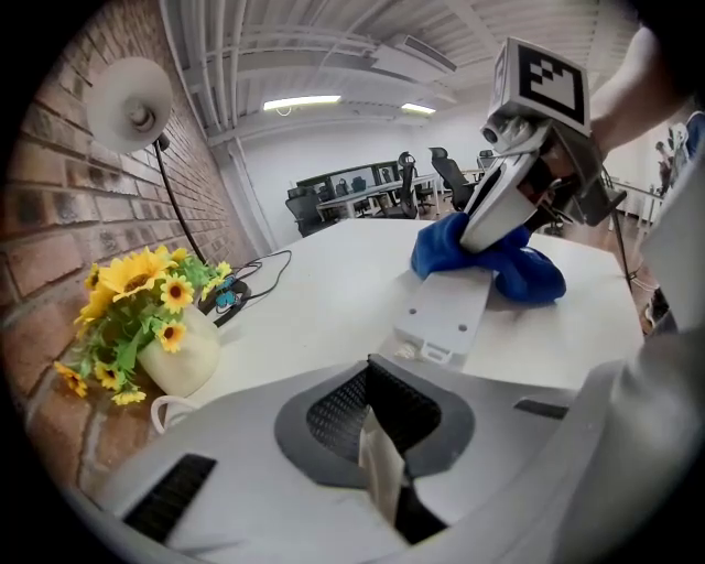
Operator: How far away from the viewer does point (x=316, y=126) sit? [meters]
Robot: 2.865
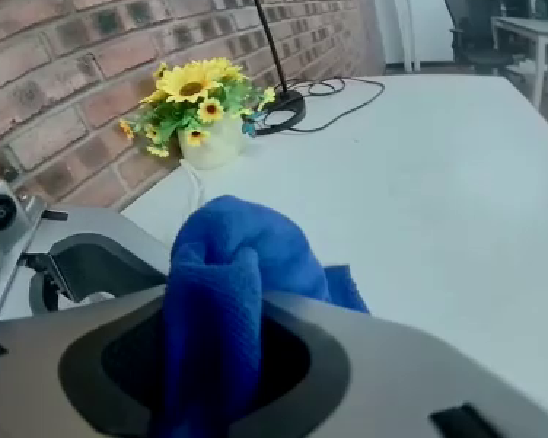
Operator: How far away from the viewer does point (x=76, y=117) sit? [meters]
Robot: 0.203
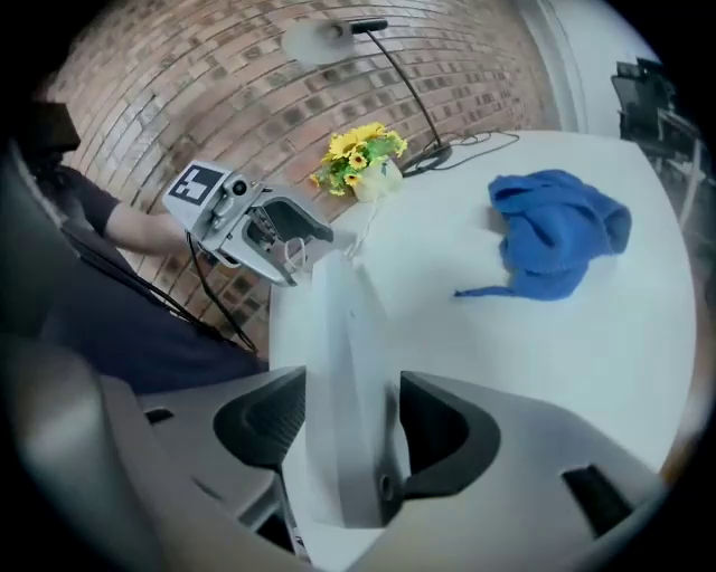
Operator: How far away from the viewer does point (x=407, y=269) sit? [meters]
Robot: 0.175
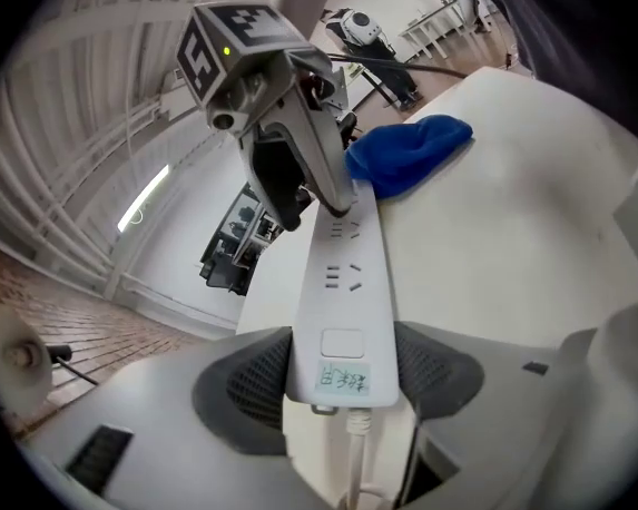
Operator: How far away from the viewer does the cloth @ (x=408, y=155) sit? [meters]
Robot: 0.142
